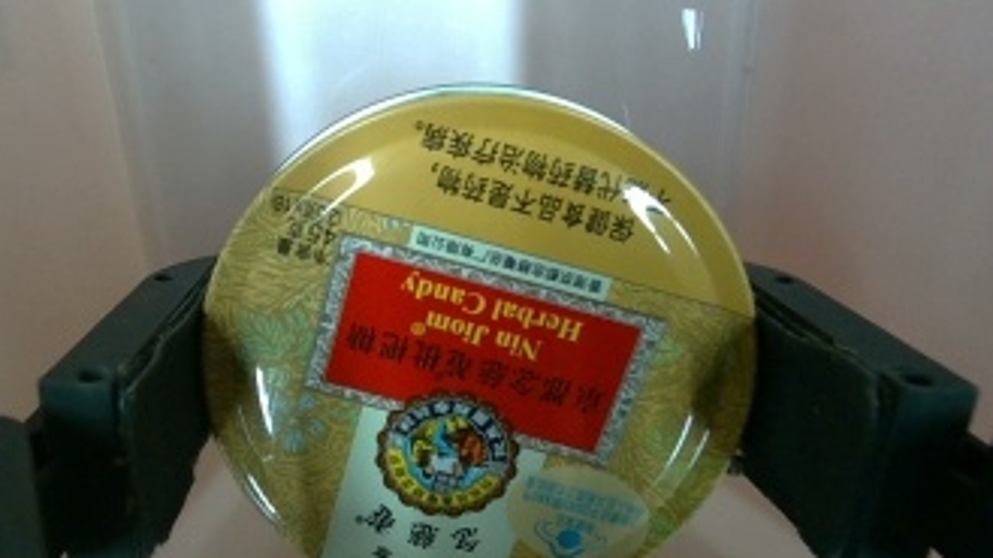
Q1. How far does the red label located at (439, 333) extend at its longest?
A1. approximately 31 millimeters

Q2. Before I do anything, I need to know how wide the red label located at (439, 333) is.
A2. approximately 12 millimeters

